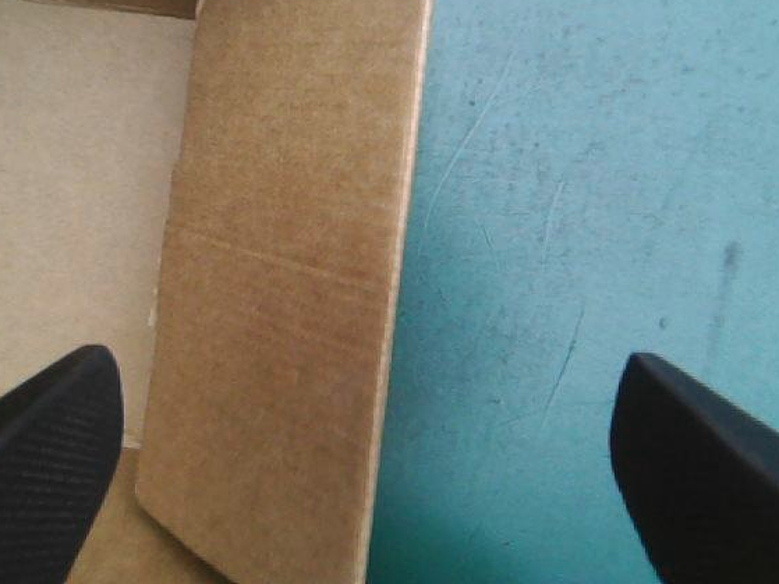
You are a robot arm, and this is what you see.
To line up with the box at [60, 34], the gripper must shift left.
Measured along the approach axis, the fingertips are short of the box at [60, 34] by 8 in.
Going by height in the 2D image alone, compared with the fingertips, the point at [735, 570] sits lower.
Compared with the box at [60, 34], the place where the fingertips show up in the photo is lower.
